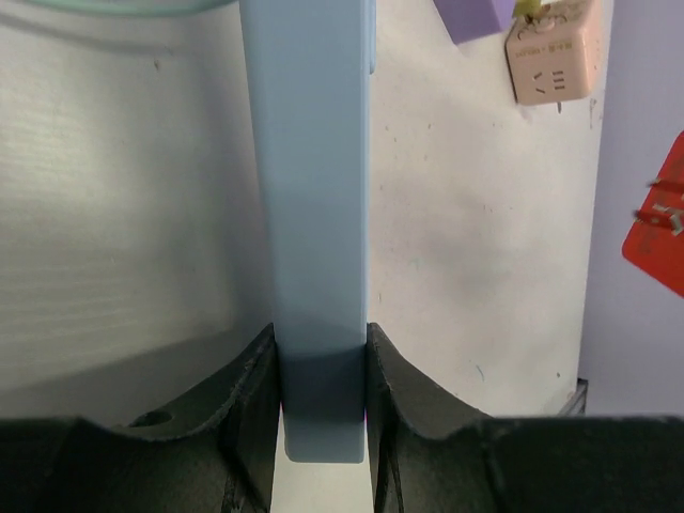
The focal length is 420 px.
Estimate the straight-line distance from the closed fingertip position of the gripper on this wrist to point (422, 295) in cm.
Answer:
12.2

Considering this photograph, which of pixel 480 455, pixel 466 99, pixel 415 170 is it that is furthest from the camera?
pixel 466 99

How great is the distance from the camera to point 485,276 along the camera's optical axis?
0.335 m

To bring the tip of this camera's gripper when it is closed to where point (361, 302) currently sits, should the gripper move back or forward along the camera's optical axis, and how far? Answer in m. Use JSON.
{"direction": "back", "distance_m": 0.032}

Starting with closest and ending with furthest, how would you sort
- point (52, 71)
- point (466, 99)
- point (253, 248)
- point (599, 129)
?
1. point (52, 71)
2. point (253, 248)
3. point (466, 99)
4. point (599, 129)

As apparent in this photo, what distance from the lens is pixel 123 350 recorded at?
122 mm

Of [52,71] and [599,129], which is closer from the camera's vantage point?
[52,71]

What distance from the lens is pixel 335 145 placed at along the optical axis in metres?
0.099

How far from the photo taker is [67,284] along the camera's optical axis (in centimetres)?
10.9

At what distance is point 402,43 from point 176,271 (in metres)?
0.168

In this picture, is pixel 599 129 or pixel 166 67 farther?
pixel 599 129

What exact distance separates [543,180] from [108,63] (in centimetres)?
42.8

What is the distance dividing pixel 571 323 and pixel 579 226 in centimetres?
14.3

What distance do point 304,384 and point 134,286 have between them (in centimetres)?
5.8

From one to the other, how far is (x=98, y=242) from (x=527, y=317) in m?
0.417

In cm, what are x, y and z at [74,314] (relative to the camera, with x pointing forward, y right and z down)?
(11.1, -7.4, 1.5)

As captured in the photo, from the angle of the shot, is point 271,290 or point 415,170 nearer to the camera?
point 271,290

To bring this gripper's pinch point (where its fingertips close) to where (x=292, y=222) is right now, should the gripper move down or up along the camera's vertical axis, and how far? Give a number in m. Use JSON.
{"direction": "up", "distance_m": 0.034}

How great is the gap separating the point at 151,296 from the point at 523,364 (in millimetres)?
410

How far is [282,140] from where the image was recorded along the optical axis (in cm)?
9.8

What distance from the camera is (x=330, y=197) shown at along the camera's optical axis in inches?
4.10

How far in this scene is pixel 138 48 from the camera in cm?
11.8

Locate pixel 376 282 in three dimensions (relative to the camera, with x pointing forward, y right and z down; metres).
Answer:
(0.219, 0.015, 0.012)

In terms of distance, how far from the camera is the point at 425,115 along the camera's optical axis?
24.3 centimetres

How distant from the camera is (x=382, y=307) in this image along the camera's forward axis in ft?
0.736

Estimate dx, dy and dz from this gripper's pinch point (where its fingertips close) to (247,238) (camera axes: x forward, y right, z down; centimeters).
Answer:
(0.5, -2.9, -3.2)

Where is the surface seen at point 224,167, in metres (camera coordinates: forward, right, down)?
(0.143, -0.043, -0.032)
